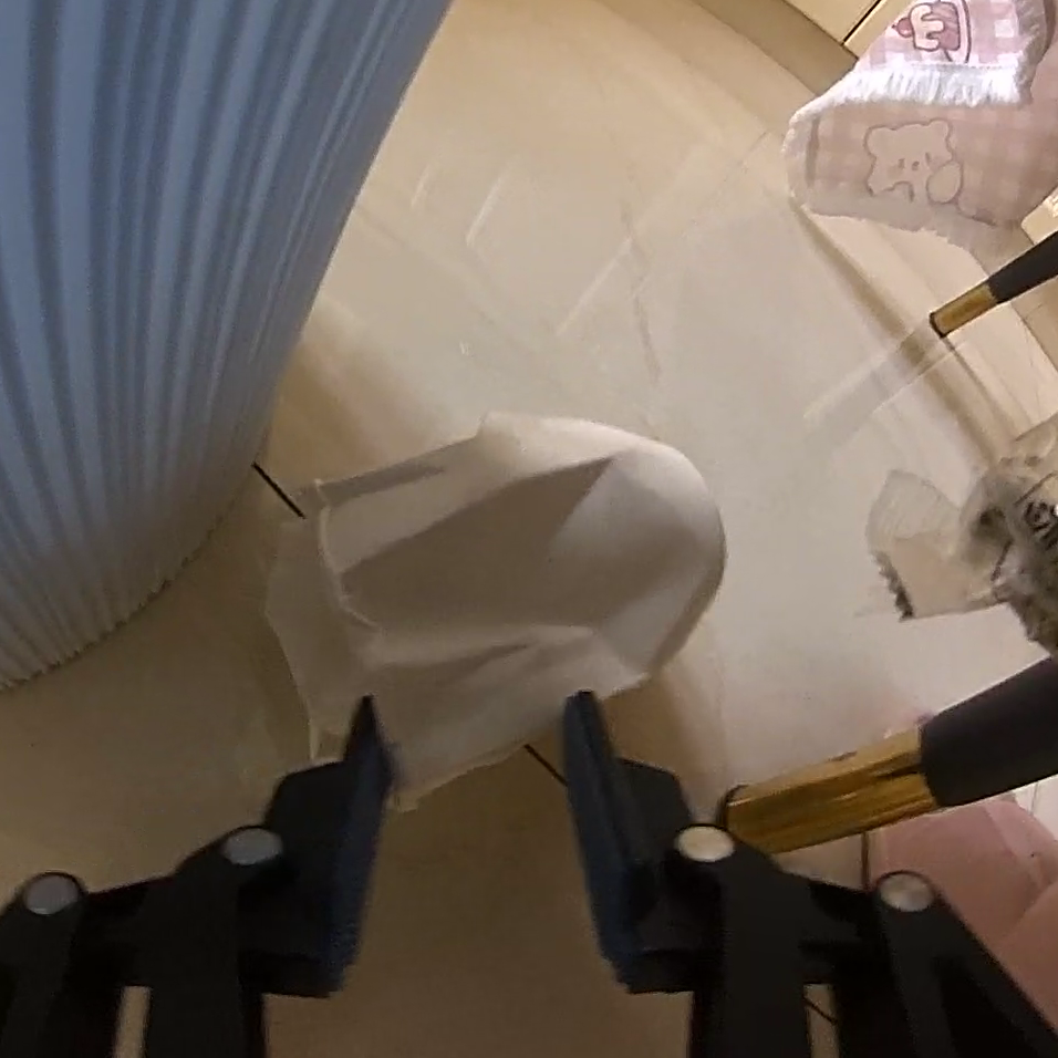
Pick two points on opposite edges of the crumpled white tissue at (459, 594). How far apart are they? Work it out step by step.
Physical size ≈ 8.5 cm
Edge pixels: (294, 682), (696, 469)
Size in the image = √((696 − 294)² + (682 − 469)²) = 455 px
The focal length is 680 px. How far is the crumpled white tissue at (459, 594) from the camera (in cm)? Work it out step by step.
Distance from the camera = focal length × physical size ÷ size in the image = 680 × 8.5 ÷ 455 = 12.7 cm
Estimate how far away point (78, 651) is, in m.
0.122
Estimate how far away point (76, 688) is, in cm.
12.0
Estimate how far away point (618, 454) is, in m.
0.122
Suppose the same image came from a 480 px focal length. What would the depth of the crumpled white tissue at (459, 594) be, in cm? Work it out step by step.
Distance from the camera = focal length × physical size ÷ size in the image = 480 × 8.5 ÷ 455 = 9.0 cm
